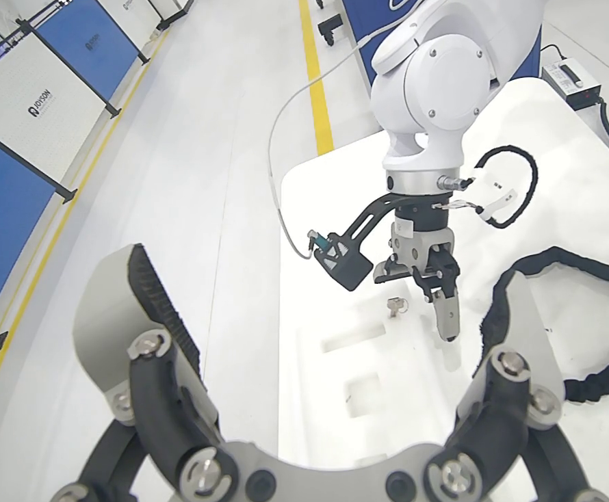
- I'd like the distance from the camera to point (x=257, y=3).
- Around 4.01 metres
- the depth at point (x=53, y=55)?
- Around 3.38 metres
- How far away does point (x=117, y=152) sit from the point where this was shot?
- Around 3.28 metres
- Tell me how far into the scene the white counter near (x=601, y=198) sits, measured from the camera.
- Around 0.43 metres
